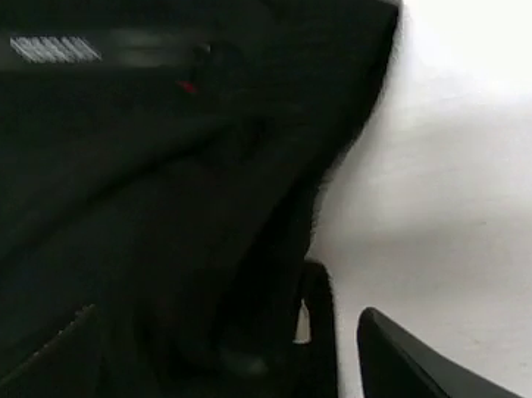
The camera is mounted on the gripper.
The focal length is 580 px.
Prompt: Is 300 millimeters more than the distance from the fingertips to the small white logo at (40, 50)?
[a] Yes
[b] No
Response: [a] Yes

